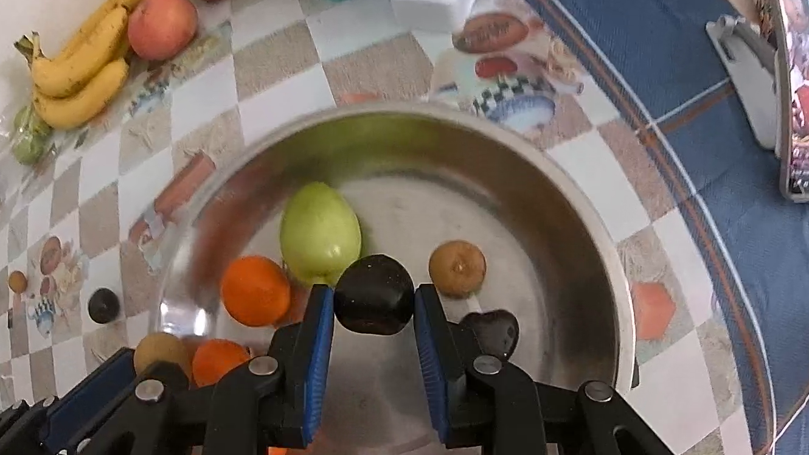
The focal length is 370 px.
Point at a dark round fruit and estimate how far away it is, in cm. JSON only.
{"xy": [376, 291], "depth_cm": 11.7}
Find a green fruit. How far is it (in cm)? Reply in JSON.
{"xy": [318, 227], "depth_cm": 16.3}
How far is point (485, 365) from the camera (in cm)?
7.8
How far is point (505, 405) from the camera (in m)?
0.064
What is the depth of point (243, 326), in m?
0.190
